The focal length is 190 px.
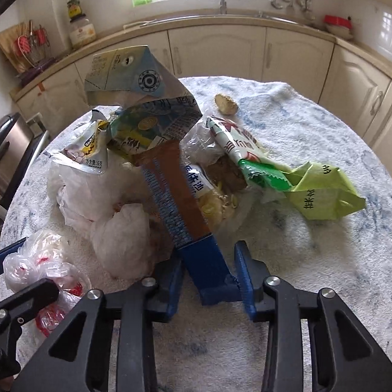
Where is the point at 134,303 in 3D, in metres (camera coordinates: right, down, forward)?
(-0.026, 0.043, 0.064)

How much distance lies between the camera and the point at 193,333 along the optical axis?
4.04 inches

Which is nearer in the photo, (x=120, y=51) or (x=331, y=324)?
(x=331, y=324)

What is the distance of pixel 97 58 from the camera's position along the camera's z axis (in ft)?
0.247

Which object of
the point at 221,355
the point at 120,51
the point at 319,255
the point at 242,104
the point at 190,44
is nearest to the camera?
the point at 120,51

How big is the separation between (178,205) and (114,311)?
66 mm

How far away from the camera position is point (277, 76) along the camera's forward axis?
75.1 cm

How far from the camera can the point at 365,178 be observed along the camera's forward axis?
0.145 metres

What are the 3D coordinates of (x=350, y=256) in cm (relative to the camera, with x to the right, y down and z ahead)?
(12.9, 5.1, 11.0)

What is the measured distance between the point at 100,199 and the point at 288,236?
145 mm

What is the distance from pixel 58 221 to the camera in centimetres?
16.3

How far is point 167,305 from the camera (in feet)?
0.225

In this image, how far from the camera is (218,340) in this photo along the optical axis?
0.321ft

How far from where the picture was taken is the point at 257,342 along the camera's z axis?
93 millimetres

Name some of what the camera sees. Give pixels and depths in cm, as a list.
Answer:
- green wrapper (322, 190): 11.3 cm
- crushed milk carton (144, 99): 8.6 cm

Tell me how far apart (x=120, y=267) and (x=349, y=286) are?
174mm

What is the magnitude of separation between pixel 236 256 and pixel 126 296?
2.54 inches

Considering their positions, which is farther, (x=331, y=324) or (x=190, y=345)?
(x=190, y=345)
